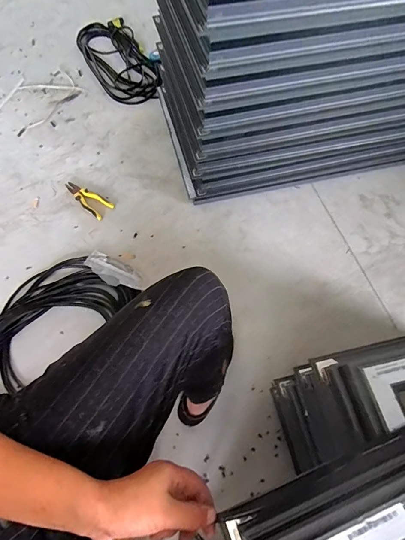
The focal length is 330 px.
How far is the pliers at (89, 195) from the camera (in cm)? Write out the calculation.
Edge pixels: (65, 184), (102, 216)
True size across the view ≈ 17.0 cm
Apparent size = √((102 − 65)² + (216 − 184)²) = 49 px
Distance from the camera = focal length × true size ÷ apparent size = 330 × 17.0 ÷ 49 = 114.5 cm
